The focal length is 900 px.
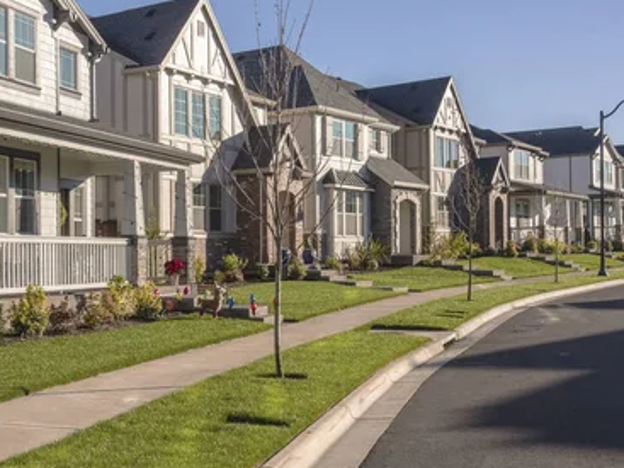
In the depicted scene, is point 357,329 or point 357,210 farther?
point 357,210

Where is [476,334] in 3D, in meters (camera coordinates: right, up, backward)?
(3.28, -2.01, -18.41)

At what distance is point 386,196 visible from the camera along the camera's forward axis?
131ft

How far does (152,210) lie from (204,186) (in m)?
3.61

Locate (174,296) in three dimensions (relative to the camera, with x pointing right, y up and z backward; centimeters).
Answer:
(-304, -139, -1973)

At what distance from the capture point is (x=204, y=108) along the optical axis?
94.9ft

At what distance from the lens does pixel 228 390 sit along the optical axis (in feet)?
33.6

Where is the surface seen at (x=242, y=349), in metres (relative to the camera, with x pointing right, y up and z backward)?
(-1.12, -1.85, -14.40)

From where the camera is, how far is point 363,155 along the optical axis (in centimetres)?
4035

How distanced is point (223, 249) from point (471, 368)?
1801 centimetres

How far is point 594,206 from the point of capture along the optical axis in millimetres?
71804

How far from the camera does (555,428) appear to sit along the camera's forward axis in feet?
30.1

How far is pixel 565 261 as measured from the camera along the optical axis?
47.8 metres

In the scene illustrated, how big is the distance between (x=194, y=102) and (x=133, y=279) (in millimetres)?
10908

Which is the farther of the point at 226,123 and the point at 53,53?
the point at 226,123

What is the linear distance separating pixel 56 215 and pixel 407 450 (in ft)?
46.8

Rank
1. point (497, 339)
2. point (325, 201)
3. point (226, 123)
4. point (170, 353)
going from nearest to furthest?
point (170, 353) → point (497, 339) → point (226, 123) → point (325, 201)

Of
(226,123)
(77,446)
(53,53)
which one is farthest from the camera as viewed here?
(226,123)

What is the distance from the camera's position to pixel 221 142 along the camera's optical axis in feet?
96.0

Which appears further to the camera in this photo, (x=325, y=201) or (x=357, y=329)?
(x=325, y=201)

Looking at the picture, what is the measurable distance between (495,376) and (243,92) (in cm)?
1988

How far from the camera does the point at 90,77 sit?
75.1 ft

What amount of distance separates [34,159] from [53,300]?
417cm
